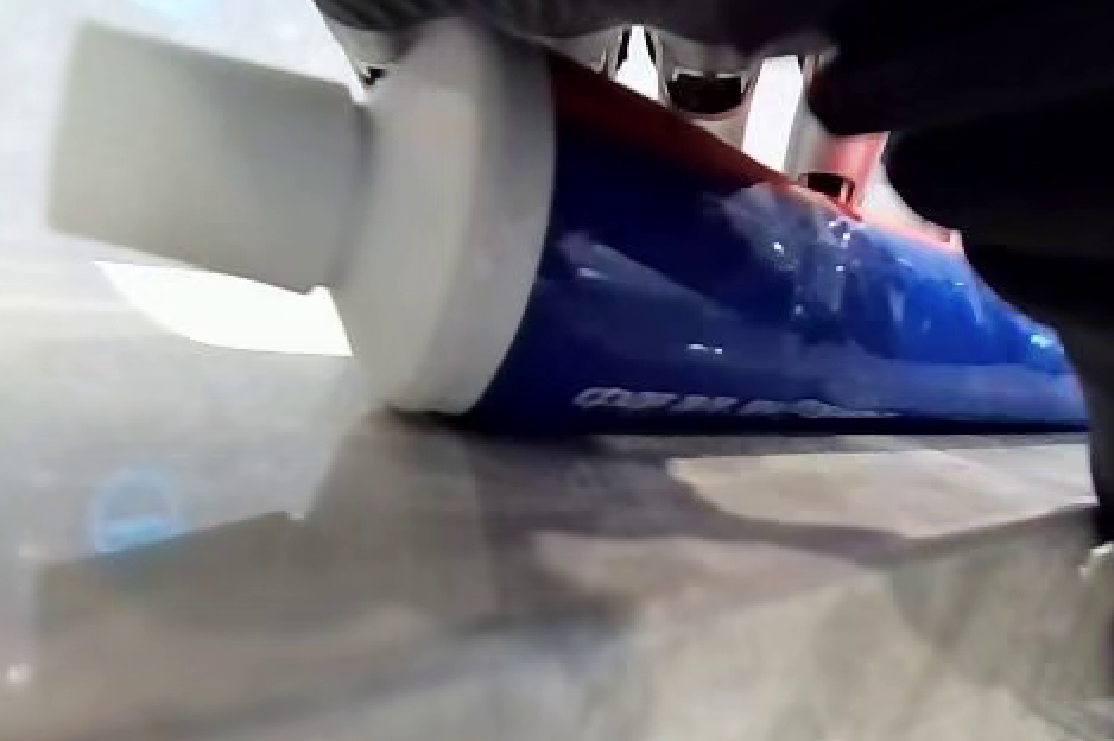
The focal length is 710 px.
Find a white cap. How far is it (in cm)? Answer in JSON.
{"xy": [217, 165], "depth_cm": 6.5}
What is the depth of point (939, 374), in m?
0.108
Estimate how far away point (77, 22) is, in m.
0.361
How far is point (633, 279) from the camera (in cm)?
7.3
